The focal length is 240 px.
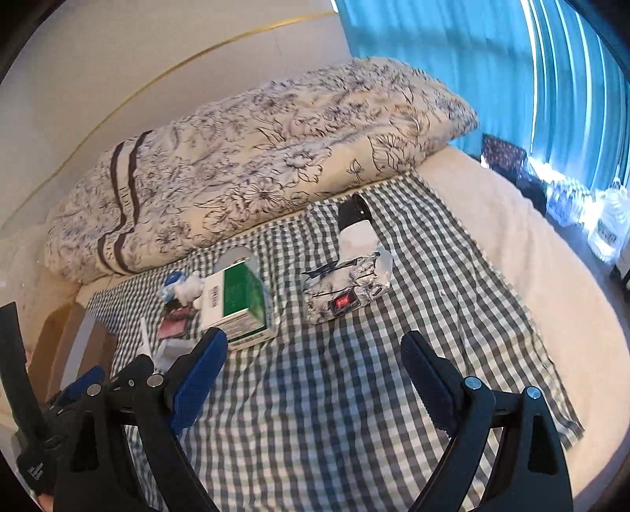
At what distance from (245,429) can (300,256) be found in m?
0.272

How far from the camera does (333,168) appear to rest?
461 millimetres

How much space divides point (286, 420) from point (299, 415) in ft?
0.055

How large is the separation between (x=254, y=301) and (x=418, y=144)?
447 millimetres

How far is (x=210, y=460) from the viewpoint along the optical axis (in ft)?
0.686

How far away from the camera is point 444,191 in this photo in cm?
39.7

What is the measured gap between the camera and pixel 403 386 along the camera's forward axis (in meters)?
0.222

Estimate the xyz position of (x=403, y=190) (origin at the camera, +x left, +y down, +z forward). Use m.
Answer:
(-0.176, -0.146, 0.442)

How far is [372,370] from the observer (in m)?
0.247

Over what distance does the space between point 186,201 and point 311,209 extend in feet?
1.147

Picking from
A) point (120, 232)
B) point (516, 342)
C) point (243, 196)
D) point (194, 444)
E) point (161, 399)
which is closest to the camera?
point (161, 399)

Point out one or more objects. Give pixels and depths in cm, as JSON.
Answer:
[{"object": "folded floral duvet", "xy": [244, 177], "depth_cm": 50.9}, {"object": "carton", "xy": [236, 305], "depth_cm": 28.0}, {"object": "black-capped bottle", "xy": [356, 225], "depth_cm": 29.2}]

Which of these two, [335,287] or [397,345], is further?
[335,287]

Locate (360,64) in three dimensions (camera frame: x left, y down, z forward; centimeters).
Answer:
(-15.1, -65.3, 58.3)

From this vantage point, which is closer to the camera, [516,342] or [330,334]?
[516,342]

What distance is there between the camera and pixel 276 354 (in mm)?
297

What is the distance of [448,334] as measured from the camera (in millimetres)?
242

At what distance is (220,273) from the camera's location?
0.329 metres
